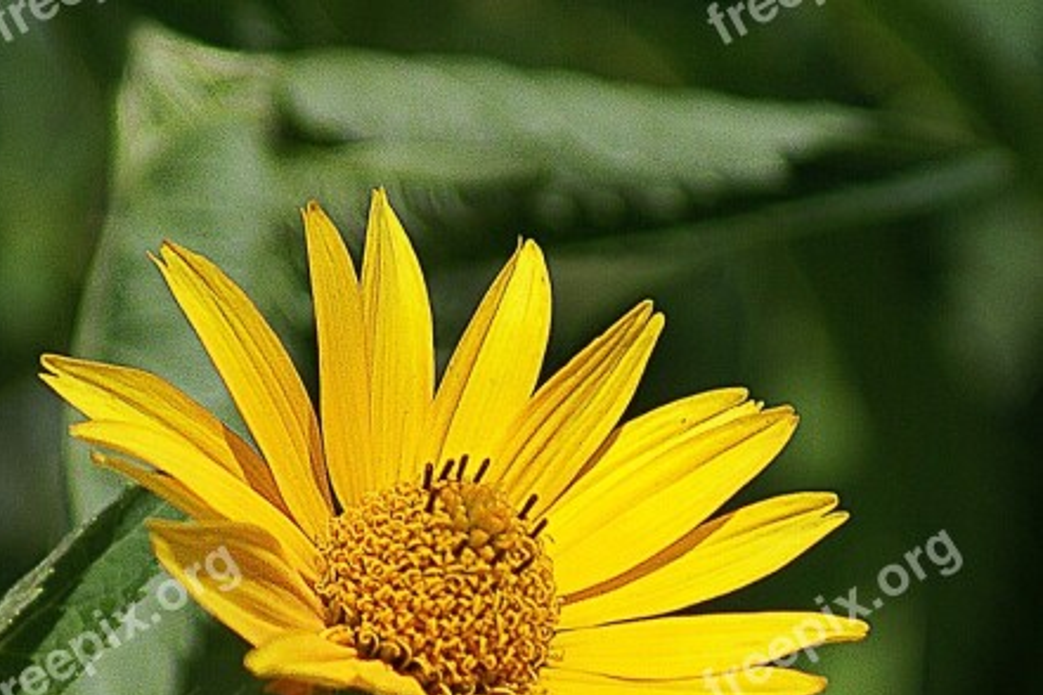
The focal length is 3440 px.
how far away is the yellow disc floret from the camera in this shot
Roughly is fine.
27 cm
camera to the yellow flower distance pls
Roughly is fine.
27 cm
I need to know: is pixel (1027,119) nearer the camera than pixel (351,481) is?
no
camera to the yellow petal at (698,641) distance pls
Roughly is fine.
27 cm
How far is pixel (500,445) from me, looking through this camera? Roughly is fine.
28 cm
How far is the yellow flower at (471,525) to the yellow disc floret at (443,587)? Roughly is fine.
1 cm
